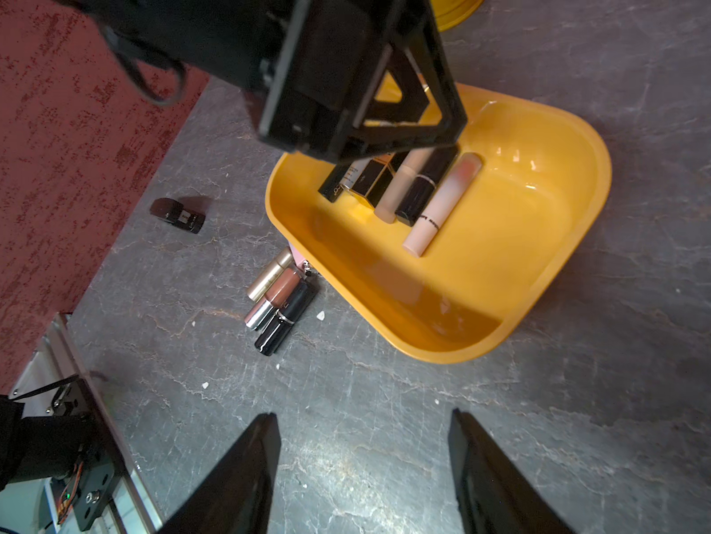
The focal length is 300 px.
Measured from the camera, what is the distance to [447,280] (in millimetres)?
240

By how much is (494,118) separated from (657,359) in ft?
0.568

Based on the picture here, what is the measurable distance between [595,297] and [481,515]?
0.173 m

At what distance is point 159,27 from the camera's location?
9.3 cm

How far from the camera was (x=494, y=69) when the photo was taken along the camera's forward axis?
28.7 cm

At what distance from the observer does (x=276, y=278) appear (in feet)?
1.046

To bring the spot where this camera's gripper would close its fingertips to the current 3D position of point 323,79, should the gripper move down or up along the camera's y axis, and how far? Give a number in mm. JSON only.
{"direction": "up", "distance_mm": 105}

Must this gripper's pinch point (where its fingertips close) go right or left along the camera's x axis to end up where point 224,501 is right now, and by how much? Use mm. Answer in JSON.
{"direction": "left", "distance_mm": 31}

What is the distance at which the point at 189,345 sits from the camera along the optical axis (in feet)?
1.221

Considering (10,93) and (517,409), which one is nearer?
(517,409)

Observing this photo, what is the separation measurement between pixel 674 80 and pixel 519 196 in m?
0.128

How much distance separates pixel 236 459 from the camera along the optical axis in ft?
0.251

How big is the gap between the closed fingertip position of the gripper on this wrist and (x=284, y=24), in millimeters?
126

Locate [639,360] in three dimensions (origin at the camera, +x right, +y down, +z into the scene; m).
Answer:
(0.167, 0.051, 0.174)

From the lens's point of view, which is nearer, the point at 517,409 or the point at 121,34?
the point at 121,34

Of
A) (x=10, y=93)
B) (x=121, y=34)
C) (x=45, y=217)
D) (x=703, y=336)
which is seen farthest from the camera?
(x=45, y=217)

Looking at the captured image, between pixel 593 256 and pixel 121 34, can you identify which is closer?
pixel 121 34

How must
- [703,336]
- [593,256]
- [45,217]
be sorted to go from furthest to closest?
[45,217] > [593,256] > [703,336]

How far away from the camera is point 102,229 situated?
2.001ft

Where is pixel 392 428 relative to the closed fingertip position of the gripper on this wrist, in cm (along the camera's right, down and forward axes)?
(2.6, 6.5, 13.2)

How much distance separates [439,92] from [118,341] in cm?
53.3

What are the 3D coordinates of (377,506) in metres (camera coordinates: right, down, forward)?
(0.016, 0.159, 0.216)

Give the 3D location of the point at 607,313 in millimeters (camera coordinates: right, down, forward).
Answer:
(160, 28, 188)

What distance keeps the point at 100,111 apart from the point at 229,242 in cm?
41.4

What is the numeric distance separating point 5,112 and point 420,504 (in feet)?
2.461

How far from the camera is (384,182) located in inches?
11.07

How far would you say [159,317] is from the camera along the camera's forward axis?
16.57 inches
